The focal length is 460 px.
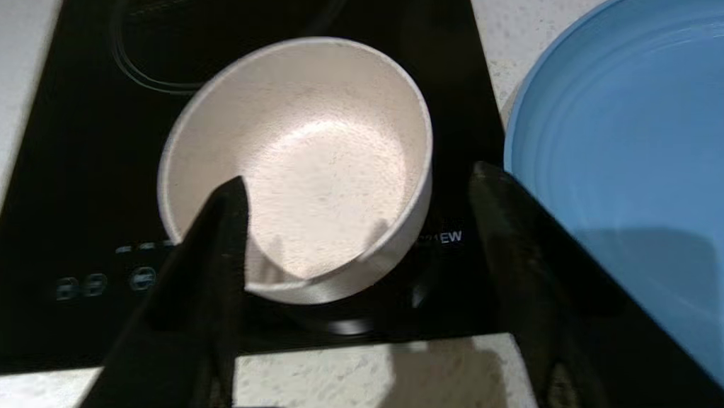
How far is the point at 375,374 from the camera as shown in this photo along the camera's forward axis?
0.657ft

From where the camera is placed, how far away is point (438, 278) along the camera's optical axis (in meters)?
0.208

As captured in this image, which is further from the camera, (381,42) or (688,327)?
(381,42)

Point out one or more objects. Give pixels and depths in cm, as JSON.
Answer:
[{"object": "light-blue plate", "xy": [654, 130], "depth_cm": 21.2}, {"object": "cream bowl", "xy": [314, 144], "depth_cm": 24.7}, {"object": "black hob", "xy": [88, 158], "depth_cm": 28.7}]

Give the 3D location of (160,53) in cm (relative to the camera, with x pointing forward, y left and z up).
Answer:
(31.0, 14.1, 10.5)

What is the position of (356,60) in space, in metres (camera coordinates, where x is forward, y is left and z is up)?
(0.209, 0.003, 0.065)

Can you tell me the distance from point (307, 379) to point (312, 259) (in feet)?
0.178

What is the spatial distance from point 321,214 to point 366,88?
0.064m

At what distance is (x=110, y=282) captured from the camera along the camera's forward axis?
0.243m

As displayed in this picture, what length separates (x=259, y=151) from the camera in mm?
249

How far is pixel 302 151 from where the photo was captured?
246 mm

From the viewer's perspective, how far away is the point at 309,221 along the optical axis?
0.228m

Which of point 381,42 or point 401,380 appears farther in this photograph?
point 381,42

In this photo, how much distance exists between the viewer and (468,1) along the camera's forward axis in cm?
26.8

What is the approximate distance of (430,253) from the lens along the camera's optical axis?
0.213 meters

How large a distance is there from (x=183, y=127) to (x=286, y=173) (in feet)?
0.189

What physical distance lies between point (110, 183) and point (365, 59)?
0.179m
